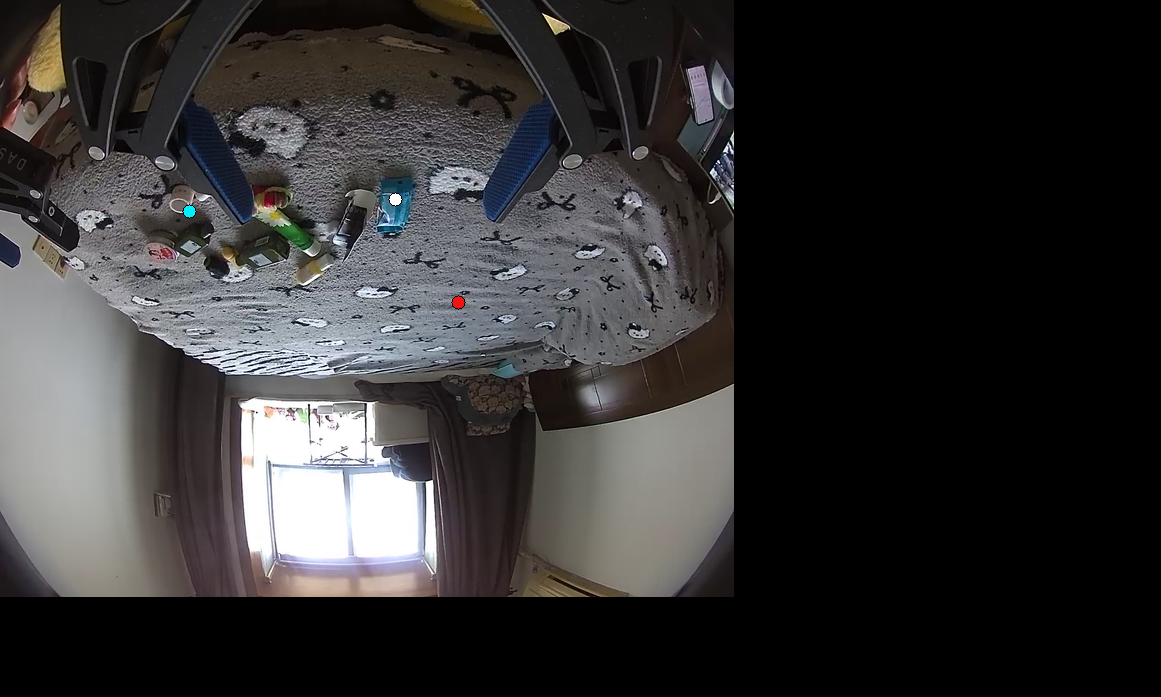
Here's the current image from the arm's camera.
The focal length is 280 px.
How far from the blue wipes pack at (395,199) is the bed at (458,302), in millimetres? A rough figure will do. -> 432 mm
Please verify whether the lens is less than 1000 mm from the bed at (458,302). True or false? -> true
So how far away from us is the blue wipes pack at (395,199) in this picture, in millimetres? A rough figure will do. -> 349 mm
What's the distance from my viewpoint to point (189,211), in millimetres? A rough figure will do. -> 350 mm
